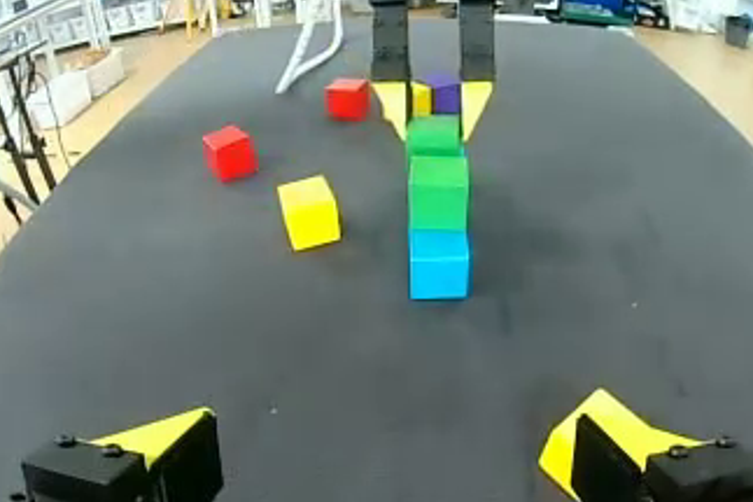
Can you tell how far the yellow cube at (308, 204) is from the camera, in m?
roughly 0.282 m
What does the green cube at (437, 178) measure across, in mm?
roughly 29 mm
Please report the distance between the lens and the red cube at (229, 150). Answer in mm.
roughly 351 mm
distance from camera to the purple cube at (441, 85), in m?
roughly 0.423 m
